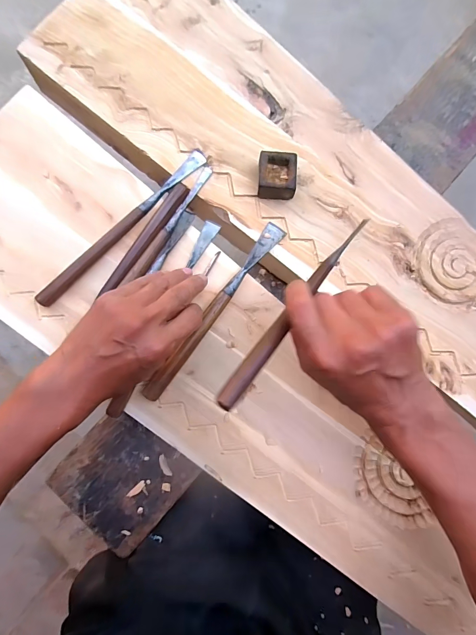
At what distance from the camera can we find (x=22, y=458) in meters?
0.271

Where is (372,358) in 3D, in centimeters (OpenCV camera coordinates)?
(9.8, 3.0, 23.1)

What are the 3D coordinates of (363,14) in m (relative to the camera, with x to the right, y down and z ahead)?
(0.470, -1.129, 1.186)

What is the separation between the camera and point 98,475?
1.356 ft

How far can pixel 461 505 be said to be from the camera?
24.1 cm

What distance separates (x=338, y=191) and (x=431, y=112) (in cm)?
26.0

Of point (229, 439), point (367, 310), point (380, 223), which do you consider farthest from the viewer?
point (380, 223)

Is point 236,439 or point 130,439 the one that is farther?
point 130,439

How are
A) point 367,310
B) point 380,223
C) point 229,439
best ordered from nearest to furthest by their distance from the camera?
point 367,310, point 229,439, point 380,223

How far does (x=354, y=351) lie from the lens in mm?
232

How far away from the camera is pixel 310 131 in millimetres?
410

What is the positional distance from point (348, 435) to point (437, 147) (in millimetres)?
456

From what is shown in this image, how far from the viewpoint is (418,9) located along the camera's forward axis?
1.166 metres

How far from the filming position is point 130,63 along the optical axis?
414mm

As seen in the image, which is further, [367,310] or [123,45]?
[123,45]

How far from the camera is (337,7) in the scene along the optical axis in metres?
1.187

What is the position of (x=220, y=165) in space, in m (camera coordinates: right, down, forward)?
(-0.022, -0.192, 0.400)

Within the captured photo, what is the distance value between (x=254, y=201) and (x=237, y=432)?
0.912 ft

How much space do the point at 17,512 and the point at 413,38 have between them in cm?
198.9

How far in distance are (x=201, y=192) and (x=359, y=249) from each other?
208 millimetres

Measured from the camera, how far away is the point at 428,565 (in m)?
0.348

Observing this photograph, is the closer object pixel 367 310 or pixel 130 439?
pixel 367 310

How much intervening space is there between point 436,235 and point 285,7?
1265mm
